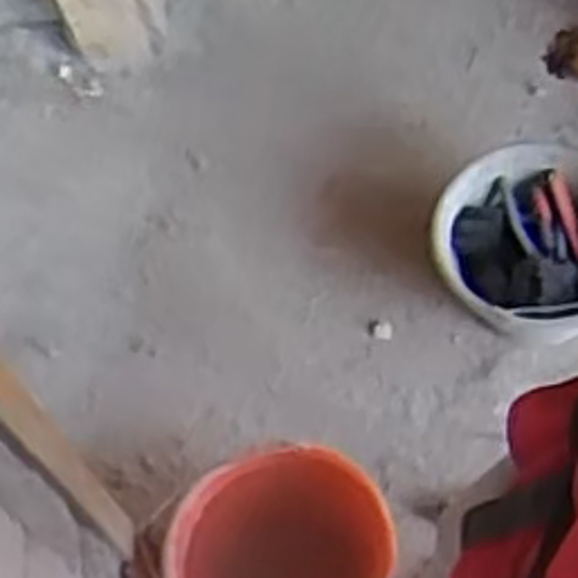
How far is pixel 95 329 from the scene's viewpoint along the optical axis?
70.48 inches

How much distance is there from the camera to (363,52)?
6.599 ft

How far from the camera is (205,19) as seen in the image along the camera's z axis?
6.582 feet

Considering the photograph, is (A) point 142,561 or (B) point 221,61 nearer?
(A) point 142,561

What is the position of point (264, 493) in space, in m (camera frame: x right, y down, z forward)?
(-0.027, 0.227, 1.437)

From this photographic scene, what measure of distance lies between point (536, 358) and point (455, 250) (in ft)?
0.63

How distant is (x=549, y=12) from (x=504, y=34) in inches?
3.21

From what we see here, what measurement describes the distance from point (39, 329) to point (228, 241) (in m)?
0.28

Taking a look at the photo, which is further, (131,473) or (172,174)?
(172,174)

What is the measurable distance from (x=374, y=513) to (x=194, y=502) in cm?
20.2

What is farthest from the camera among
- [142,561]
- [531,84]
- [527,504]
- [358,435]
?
[531,84]

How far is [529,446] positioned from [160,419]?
1039 mm

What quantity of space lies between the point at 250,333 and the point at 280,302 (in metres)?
0.06

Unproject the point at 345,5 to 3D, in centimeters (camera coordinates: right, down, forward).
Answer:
(8.8, -43.4, 200.9)

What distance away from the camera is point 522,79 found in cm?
195.3

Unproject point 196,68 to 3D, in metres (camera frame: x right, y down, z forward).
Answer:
(-0.137, -0.332, 1.998)

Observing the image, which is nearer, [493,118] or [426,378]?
[426,378]

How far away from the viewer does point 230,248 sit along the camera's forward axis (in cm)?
181.3

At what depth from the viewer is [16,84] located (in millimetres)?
2028

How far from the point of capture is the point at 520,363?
5.541 ft

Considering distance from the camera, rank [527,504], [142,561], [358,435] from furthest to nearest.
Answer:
[358,435] > [142,561] > [527,504]

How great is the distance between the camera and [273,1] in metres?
2.01

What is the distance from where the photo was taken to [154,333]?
1.77 m
